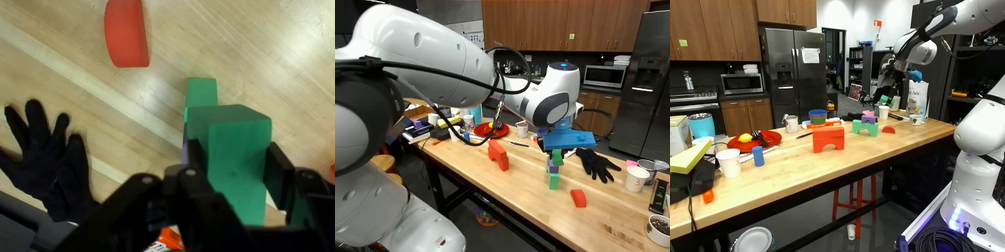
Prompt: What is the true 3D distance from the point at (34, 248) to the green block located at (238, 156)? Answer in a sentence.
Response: Between the point at (34, 248) and the green block located at (238, 156), the distance is 117.4 in.

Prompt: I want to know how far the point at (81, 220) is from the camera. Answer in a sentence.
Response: The point at (81, 220) has a depth from the camera of 21.0 in.

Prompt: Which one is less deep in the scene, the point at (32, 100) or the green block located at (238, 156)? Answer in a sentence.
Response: Comparing the point at (32, 100) with the green block located at (238, 156), the nearer to the camera is the green block located at (238, 156).

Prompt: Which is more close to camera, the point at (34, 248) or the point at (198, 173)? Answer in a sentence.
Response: The point at (34, 248) and the point at (198, 173) differ in depth, and the closer of them is the point at (198, 173).

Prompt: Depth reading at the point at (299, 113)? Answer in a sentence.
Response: In camera coordinates, the point at (299, 113) has a depth of 15.0 in.

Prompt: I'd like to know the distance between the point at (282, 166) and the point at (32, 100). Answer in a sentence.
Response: Going straight from the point at (282, 166) to the point at (32, 100) covers 15.2 in.

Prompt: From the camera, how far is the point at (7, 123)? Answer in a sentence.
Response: The z-distance from the camera to the point at (7, 123) is 18.0 in.

